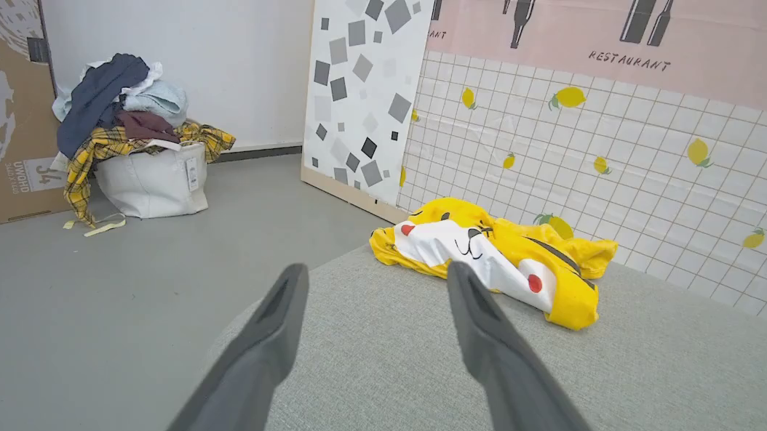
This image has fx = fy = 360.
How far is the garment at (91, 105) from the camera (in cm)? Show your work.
Physical span: about 35.6 cm
Opposite edges: (58, 148), (132, 55)
Span in pixels = sqrt((132 - 58)^2 + (148 - 55)^2) = 119 px
Distance from the camera = focal length * physical span / span in pixels = 360 * 35.6 / 119 = 107.7 cm
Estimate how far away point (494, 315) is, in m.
0.08
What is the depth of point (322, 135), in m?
1.50
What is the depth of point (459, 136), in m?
1.12
